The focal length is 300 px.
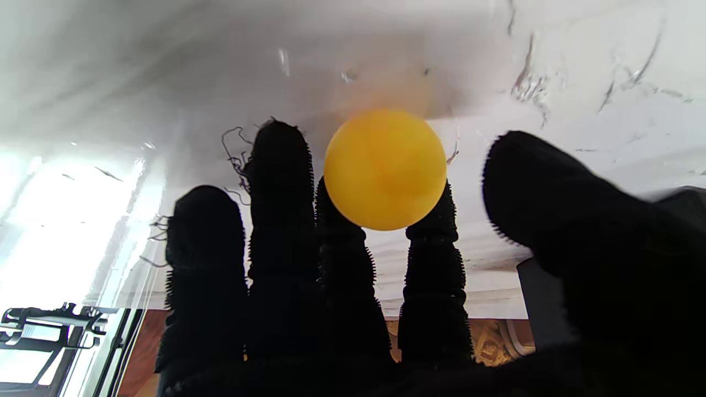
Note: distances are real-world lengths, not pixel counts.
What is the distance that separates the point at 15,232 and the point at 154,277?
12.0 cm

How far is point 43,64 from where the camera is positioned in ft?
0.298

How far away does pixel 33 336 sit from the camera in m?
2.351

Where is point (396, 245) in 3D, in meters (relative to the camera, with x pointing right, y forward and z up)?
(0.033, 0.216, -0.034)

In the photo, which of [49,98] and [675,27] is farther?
[49,98]

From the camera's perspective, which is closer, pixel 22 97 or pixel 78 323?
pixel 22 97

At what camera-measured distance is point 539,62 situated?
8.7 cm

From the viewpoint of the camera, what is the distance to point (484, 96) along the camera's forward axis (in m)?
0.098

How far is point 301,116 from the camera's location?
10.8cm

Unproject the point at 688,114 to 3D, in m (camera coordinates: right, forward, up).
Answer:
(0.117, 0.102, 0.029)

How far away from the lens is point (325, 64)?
0.090m

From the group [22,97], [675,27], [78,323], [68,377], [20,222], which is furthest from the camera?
[68,377]

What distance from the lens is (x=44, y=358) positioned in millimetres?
2611

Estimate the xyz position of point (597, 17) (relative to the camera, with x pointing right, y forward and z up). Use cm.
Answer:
(6.3, 7.6, 4.6)

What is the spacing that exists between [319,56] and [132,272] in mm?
310

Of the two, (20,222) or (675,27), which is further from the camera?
(20,222)

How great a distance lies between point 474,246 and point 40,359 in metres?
3.953

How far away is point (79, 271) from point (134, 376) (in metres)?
0.402

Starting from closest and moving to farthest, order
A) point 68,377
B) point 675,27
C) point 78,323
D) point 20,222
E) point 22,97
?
point 675,27
point 22,97
point 20,222
point 78,323
point 68,377

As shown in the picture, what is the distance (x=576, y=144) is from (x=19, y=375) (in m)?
4.059

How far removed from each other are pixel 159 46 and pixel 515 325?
67.5cm

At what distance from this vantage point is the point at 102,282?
12.77 inches

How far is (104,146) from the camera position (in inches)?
4.91
